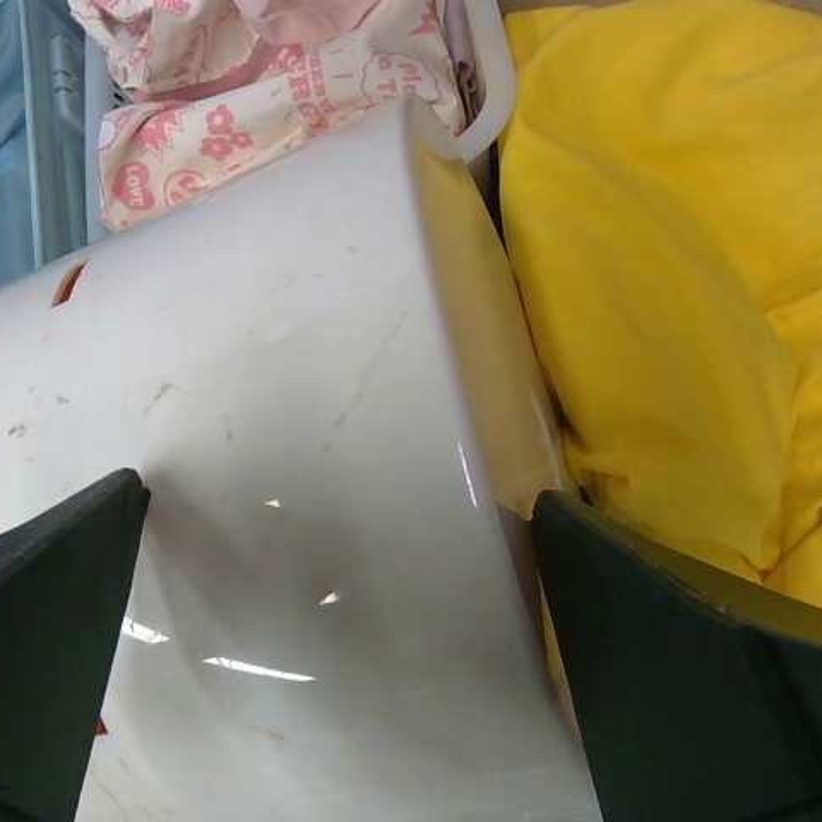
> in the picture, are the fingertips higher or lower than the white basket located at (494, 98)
Lower
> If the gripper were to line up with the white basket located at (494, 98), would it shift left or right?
Right
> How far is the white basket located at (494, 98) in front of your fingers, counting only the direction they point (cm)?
22.8 cm
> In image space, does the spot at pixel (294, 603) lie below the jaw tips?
Yes
